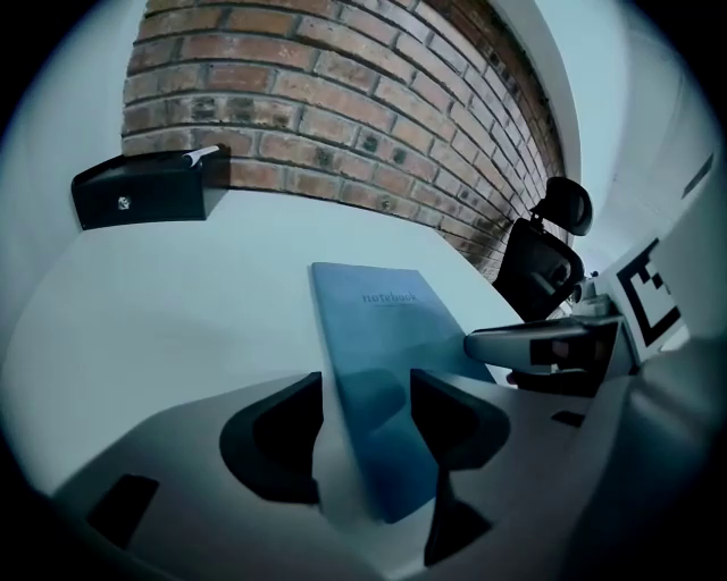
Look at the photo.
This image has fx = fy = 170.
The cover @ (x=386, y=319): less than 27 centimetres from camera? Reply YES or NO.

YES

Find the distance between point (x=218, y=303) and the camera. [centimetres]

11.0 centimetres

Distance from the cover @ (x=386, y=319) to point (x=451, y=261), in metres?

0.281 metres

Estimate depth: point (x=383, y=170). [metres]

0.349 metres

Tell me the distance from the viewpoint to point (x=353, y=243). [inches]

9.9 inches

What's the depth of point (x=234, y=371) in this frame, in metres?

0.085 metres

